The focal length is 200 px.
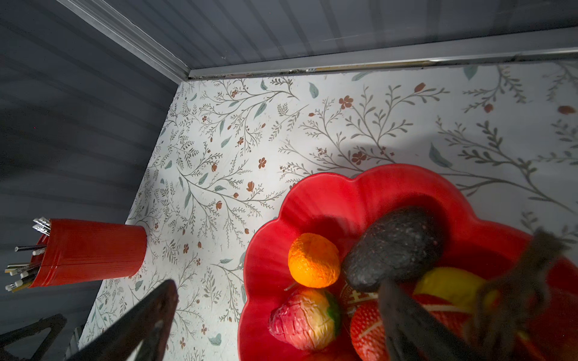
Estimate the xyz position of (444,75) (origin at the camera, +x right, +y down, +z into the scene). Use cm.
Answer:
(17.3, -9.7, 21.0)

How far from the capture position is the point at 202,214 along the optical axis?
0.373m

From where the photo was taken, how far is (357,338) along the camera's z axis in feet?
0.463

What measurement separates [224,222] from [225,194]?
0.045m

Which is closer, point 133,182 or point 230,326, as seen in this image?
point 230,326

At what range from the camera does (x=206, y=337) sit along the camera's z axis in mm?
299

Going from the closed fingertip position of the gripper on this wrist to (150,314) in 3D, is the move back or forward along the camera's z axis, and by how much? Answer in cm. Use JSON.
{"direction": "back", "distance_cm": 2.3}

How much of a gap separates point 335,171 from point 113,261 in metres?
0.459

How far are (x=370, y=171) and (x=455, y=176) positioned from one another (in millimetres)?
81

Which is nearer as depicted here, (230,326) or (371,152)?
(371,152)

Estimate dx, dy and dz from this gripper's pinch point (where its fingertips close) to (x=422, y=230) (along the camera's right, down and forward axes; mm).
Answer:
(105, -13, 53)

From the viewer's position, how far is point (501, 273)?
0.133m

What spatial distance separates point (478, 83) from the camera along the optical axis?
19.2 cm

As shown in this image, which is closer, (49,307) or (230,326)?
(230,326)

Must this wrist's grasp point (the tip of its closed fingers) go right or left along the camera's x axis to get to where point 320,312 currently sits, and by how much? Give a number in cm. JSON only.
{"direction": "right", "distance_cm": 3.8}

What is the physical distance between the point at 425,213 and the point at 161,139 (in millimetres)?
591

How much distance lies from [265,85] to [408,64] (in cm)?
21.7

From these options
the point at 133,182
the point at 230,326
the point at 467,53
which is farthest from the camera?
the point at 133,182

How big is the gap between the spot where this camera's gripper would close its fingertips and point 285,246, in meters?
0.140

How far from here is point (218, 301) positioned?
30.4cm

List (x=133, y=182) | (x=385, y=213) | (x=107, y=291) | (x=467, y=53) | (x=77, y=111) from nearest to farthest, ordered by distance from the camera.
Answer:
(x=385, y=213), (x=467, y=53), (x=77, y=111), (x=107, y=291), (x=133, y=182)

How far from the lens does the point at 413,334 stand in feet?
0.252

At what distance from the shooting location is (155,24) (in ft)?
1.462

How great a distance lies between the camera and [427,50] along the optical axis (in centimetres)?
23.9

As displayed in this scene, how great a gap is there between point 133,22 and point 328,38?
0.468 m

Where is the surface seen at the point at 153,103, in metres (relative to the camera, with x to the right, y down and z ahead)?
(-0.357, -0.193, 0.579)

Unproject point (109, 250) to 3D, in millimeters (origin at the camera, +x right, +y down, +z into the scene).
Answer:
(-333, 139, 401)
